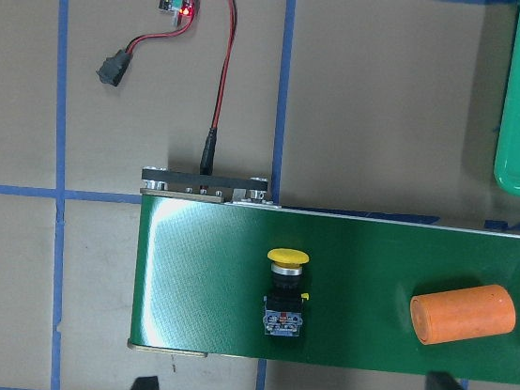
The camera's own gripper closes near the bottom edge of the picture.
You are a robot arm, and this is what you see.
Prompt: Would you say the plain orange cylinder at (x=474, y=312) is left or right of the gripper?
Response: right

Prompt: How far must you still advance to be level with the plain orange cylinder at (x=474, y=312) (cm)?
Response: 23.9 centimetres

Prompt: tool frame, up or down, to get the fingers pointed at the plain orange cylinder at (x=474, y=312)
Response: down

